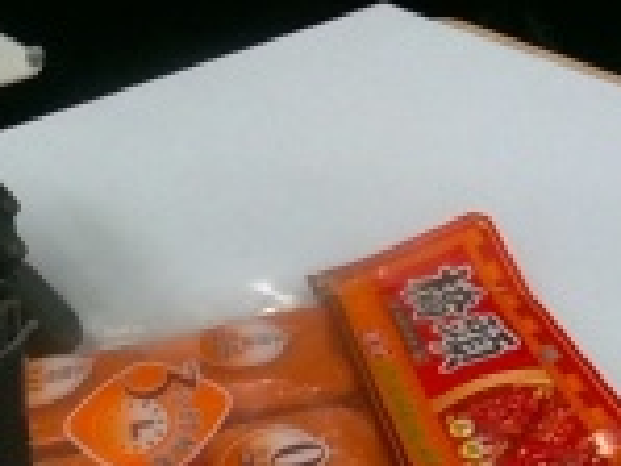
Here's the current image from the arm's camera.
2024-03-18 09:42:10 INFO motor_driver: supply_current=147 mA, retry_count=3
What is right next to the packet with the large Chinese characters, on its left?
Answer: An orange package in clear plastic
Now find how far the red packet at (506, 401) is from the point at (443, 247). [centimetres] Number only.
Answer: 9.8
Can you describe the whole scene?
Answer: Two brightly coloured packages, one red with large Chinese characters and one orange in clear plastic, are at the bottom of the view on a white surface. Part of a dark gripper shows at the left edge, and the background is black. A pale object pokes in at the upper left.
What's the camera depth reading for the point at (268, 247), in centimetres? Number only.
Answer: 46.4
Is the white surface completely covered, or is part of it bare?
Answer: A large part of the white surface is bare.
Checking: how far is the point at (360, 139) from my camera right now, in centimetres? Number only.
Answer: 55.8
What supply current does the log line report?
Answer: The log line reports a supply current of 147 mA.
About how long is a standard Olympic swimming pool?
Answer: A standard Olympic swimming pool is 50 metres long.
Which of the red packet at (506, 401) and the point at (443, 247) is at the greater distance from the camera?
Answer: point at (443, 247)
